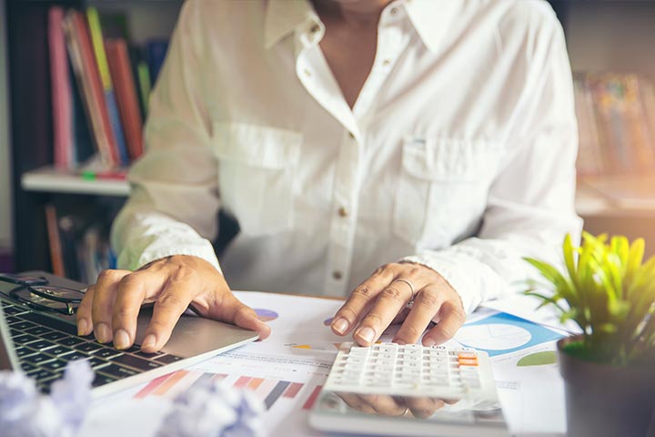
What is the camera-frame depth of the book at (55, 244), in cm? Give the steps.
Edges: (50, 202), (59, 276)
Actual size parallel to the image plane ~ 18.2 cm
Size in the image = sqrt((59 - 50)**2 + (276 - 202)**2) = 75 px
Focal length ~ 710 px
Depth = focal length * actual size / size in the image = 710 * 18.2 / 75 = 172.3 cm
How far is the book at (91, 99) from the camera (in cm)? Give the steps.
Edges: (69, 10), (113, 169)
Actual size parallel to the image plane ~ 38.6 cm
Size in the image = sqrt((113 - 69)**2 + (169 - 10)**2) = 165 px
Depth = focal length * actual size / size in the image = 710 * 38.6 / 165 = 166.1 cm
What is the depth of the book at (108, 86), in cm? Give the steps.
Edges: (90, 6), (123, 165)
Actual size parallel to the image plane ~ 37.9 cm
Size in the image = sqrt((123 - 90)**2 + (165 - 6)**2) = 162 px
Depth = focal length * actual size / size in the image = 710 * 37.9 / 162 = 166.1 cm
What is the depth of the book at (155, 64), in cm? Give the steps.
Edges: (162, 38), (152, 85)
Actual size parallel to the image plane ~ 11.2 cm
Size in the image = sqrt((162 - 152)**2 + (85 - 38)**2) = 48 px
Depth = focal length * actual size / size in the image = 710 * 11.2 / 48 = 165.7 cm
